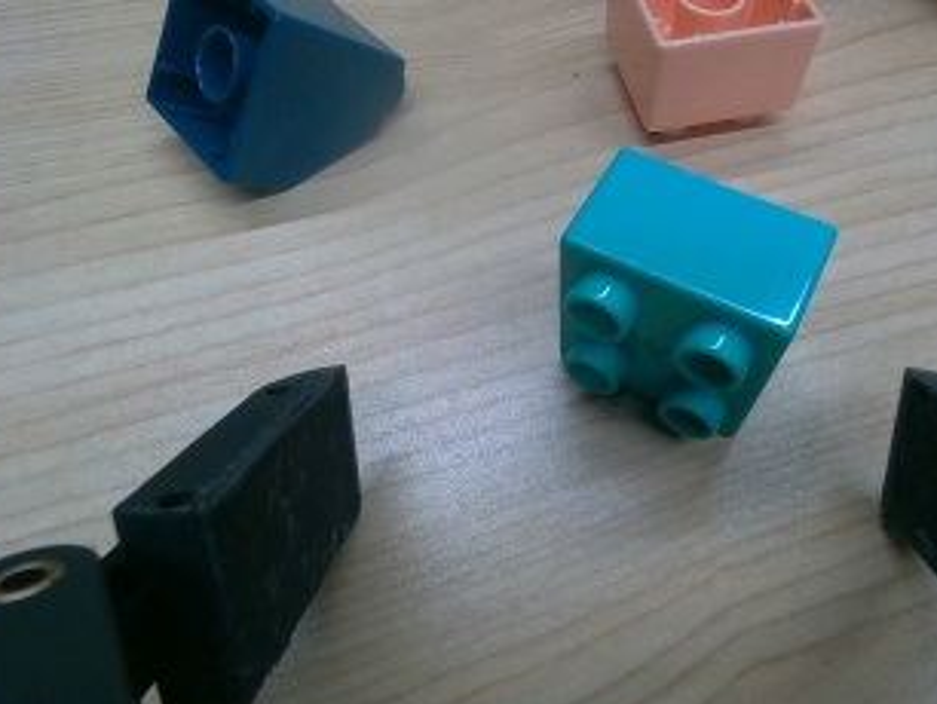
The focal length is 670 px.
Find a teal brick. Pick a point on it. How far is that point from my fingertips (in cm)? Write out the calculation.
Where the fingertips would meet: pixel (614, 412), depth ≈ 11.4 cm
Teal brick: pixel (693, 261), depth ≈ 8.5 cm
Ahead = object depth − fingertip depth = 8.5 − 11.4 = -2.9 cm
Right of the fingertips ≈ 0.8 cm
Down from the fingertips ≈ -2.1 cm
Straight-line distance = √(ahead² + right² + down²) = √((-2.9)² + 0.8² + (-2.1)²) = 3.7 cm
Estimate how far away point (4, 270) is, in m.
0.123
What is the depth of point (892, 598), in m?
0.095
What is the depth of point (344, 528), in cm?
9.3
